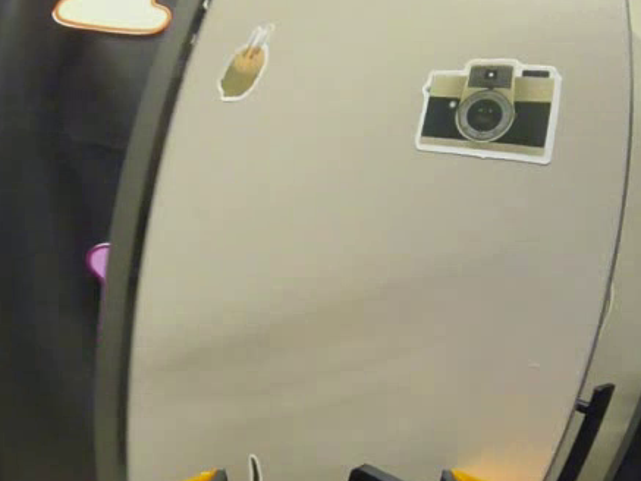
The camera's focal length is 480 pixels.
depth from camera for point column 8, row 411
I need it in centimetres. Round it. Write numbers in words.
forty-eight centimetres
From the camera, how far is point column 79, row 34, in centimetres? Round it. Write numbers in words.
forty-eight centimetres
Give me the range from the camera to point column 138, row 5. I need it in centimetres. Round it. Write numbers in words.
fifty-one centimetres
